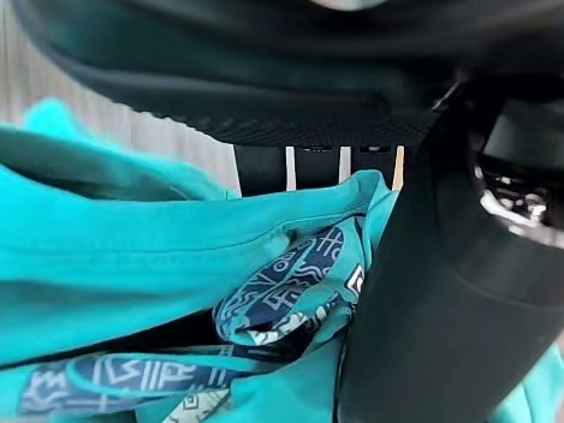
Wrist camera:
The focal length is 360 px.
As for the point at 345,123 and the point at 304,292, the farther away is the point at 304,292.
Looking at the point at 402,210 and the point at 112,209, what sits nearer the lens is the point at 402,210.
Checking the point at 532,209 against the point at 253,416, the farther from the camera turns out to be the point at 253,416.
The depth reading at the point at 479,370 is 0.059 m.
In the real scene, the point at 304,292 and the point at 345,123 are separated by 0.046 m, point to point.
